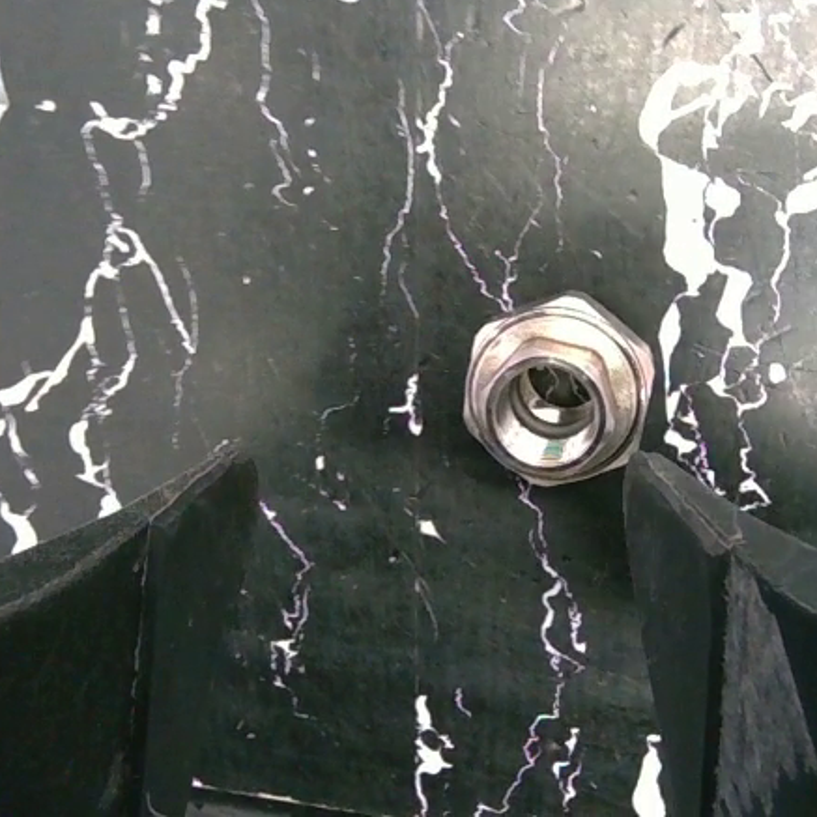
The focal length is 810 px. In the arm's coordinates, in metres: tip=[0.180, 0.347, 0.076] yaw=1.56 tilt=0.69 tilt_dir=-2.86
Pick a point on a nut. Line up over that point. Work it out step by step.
Nut: at (561, 363)
Where the gripper would land: (484, 413)
Gap right in the image ≈ 0.019 m
Gap up in the image ≈ 0.013 m
Image right, in the arm's axes = (cos(yaw), sin(yaw)) = (cos(1.56), sin(1.56)) = (0.011, 1.000)
Image up, in the arm's axes = (-sin(yaw), cos(yaw)) = (-1.000, 0.011)
Move = gap right * image right + gap up * image up = 0.019 * (0.011, 1.000) + 0.013 * (-1.000, 0.011) = (-0.013, 0.019) m
New position = tip + move = (0.180, 0.347) + (-0.013, 0.019) = (0.167, 0.366) m
Length of the move = sqrt((-0.013)^2 + 0.019^2) = 0.023 m
Lined up before the move (within 0.02 m)? 0.023 >= 0.02, so no
